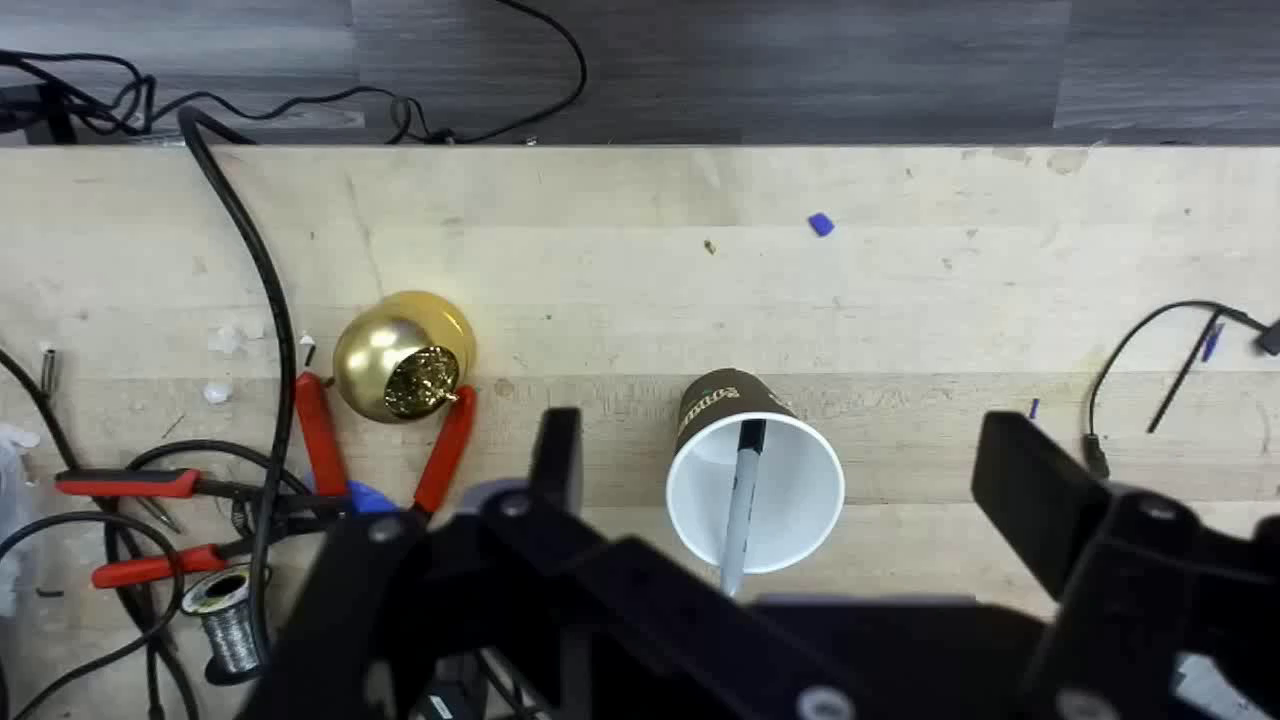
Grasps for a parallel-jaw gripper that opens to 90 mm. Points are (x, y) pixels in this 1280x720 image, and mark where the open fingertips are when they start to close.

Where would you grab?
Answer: [[341, 305], [466, 411]]

